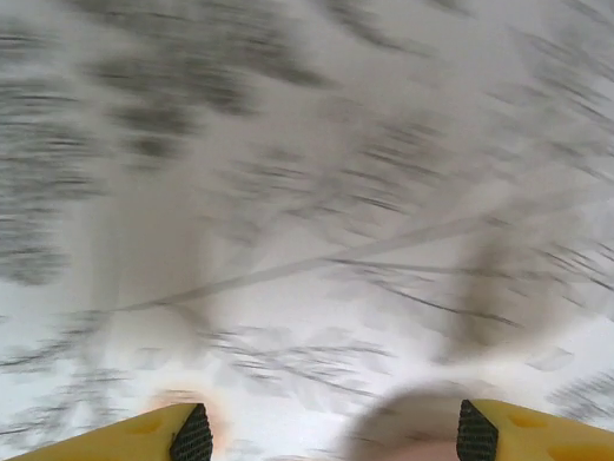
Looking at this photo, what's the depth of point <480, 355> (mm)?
Point <480, 355> has a depth from the camera of 100mm.
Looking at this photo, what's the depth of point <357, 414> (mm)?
Point <357, 414> has a depth from the camera of 109mm.
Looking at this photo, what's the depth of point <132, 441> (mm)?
Point <132, 441> has a depth from the camera of 73mm.
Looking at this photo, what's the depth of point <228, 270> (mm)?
Point <228, 270> has a depth from the camera of 99mm.
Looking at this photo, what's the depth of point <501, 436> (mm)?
Point <501, 436> has a depth from the camera of 72mm.
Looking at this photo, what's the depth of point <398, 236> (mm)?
Point <398, 236> has a depth from the camera of 93mm.
